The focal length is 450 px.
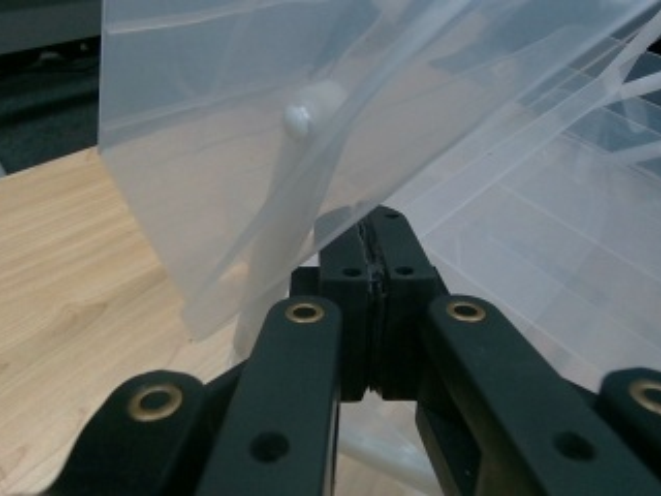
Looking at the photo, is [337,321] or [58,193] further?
[58,193]

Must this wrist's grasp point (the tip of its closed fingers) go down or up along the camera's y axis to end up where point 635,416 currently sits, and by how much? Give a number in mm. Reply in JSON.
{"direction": "down", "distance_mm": 25}

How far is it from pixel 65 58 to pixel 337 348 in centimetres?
224.3

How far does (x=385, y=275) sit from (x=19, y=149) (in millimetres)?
1703

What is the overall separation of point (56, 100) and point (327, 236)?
6.293 ft

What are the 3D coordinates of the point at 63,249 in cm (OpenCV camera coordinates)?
(-20.6, 0.1, 34.1)

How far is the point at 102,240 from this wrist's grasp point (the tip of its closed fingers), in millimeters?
305

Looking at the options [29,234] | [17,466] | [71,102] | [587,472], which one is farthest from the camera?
[71,102]

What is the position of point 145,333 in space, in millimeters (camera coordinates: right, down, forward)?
(-125, 58, 300)

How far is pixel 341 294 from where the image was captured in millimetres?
84

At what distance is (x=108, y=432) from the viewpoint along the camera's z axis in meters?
0.054

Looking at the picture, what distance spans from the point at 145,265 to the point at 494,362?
1.055ft

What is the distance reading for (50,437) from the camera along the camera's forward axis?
248mm

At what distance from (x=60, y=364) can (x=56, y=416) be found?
34 millimetres

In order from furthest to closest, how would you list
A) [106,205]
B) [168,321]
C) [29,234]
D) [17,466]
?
[106,205], [29,234], [168,321], [17,466]

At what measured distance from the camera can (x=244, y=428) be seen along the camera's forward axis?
5.4 centimetres

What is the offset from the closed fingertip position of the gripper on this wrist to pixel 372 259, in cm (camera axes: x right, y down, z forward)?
(0.6, 0.7, -1.4)

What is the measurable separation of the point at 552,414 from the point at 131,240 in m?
0.354

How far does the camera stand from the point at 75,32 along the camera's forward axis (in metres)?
1.458

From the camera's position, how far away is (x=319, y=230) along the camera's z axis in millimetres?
94

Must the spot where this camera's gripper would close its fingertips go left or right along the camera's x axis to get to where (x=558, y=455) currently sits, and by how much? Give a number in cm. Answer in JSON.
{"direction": "right", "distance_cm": 2.2}

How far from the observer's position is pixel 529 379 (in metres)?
0.061

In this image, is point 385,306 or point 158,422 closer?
point 158,422

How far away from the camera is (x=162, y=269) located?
13.36 inches

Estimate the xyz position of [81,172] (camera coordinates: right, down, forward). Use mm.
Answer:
(-227, -69, 403)

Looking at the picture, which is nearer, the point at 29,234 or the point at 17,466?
the point at 17,466

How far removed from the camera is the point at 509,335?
7.0cm
